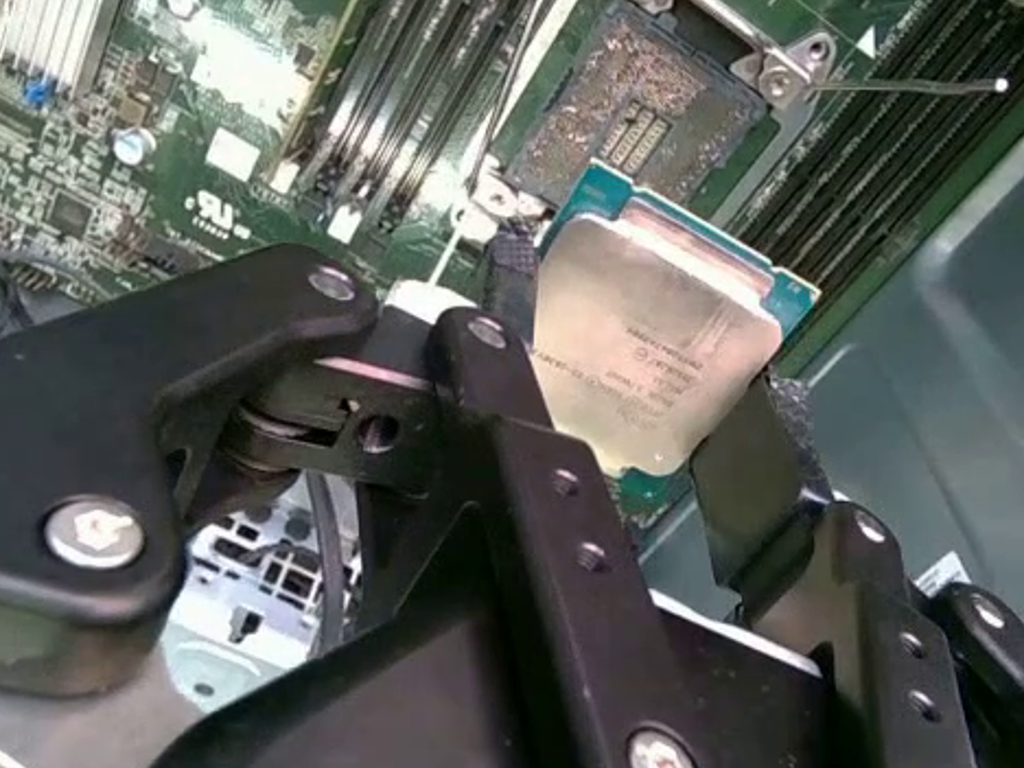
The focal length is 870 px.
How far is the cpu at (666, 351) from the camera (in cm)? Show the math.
Real size ~ 4.1 cm
Edge pixels: (538, 274), (739, 395)
Apparent size = sqrt((739 - 538)**2 + (395 - 274)**2) = 235 px
Depth = focal length * real size / apparent size = 870 * 4.1 / 235 = 15.2 cm
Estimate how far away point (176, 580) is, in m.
0.062
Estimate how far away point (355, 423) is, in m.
0.103
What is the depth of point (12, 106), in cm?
24.6
